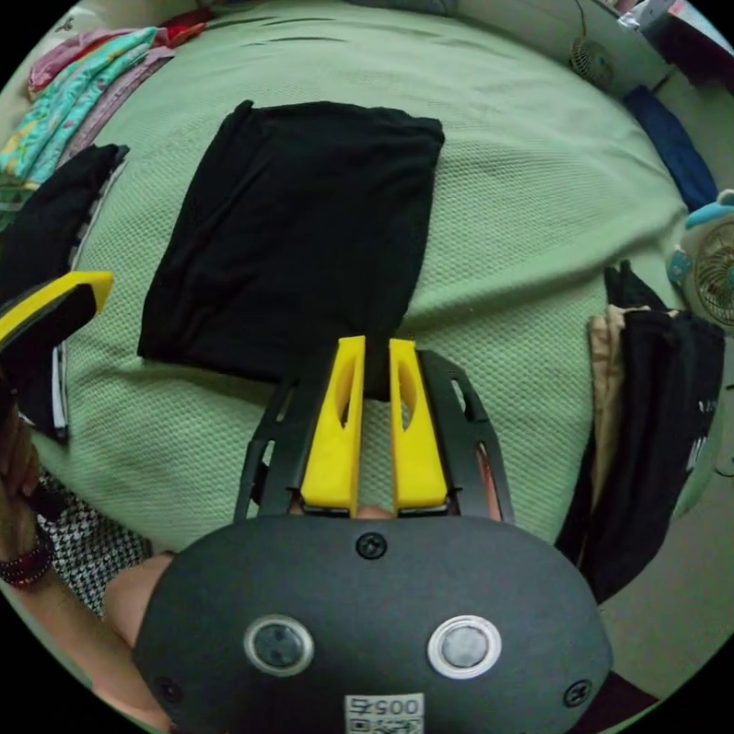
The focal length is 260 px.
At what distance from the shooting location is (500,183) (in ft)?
0.808

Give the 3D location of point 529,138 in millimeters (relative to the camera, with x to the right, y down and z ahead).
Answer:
(250, -355, 252)

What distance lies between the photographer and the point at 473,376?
9.04 inches

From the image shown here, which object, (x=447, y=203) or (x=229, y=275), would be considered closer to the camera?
(x=229, y=275)

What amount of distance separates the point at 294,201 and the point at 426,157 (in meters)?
0.148

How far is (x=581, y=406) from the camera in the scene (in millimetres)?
229

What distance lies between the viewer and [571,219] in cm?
24.7

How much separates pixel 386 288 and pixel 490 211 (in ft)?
0.558

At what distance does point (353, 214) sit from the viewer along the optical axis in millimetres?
217

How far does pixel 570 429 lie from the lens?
0.750 ft

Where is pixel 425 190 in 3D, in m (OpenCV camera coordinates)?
(0.057, -0.179, 0.220)

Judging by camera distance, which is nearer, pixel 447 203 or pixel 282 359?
pixel 282 359

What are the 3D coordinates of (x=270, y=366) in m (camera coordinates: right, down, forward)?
(-0.082, 0.000, 0.210)

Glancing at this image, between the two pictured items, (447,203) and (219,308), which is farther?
(447,203)

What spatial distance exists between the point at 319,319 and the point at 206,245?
5.52 inches

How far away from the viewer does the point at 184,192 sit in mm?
212

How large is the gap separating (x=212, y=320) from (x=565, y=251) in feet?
1.284

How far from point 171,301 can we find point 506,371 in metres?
0.331

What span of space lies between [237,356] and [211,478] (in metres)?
0.121

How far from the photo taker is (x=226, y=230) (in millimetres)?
210

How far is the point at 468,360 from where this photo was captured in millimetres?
230
